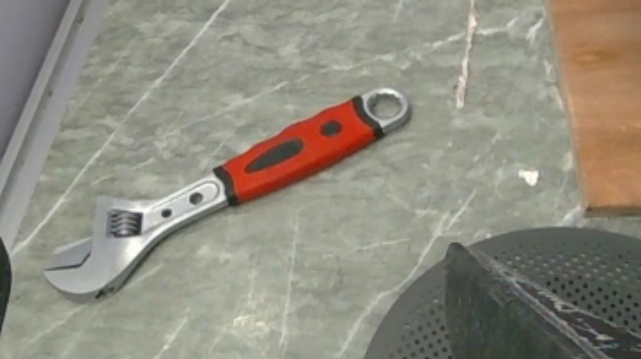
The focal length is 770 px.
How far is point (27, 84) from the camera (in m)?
0.62
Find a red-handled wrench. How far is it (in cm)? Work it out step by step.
Location: (91, 266)
Opposite edges: (48, 279), (377, 89)
Apparent span = sqrt((377 - 48)^2 + (279 - 89)^2) = 380 px
True span: about 24.5 cm
Depth = focal length * true span / apparent span = 770 * 24.5 / 380 = 49.6 cm
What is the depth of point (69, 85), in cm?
58.3
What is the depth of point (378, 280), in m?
0.45
